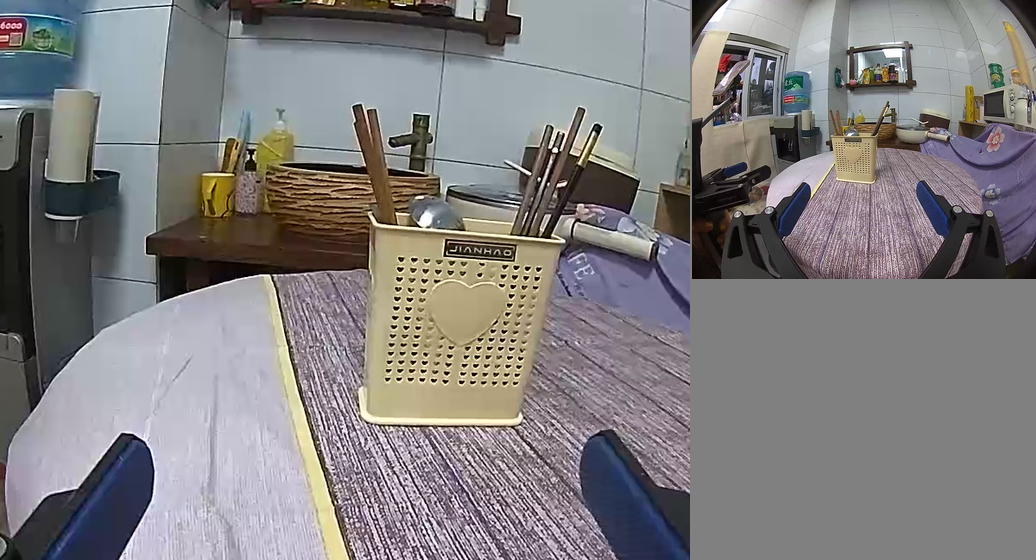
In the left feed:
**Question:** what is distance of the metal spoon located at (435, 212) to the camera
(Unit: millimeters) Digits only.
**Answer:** 404

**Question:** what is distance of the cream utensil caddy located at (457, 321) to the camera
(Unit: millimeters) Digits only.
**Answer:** 375

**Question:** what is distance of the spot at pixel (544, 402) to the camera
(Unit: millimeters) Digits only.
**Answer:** 442

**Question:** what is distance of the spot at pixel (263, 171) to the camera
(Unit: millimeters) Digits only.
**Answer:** 1331

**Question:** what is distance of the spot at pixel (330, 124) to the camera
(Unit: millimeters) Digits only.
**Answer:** 1375

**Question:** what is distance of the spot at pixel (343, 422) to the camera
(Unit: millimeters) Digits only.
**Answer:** 395

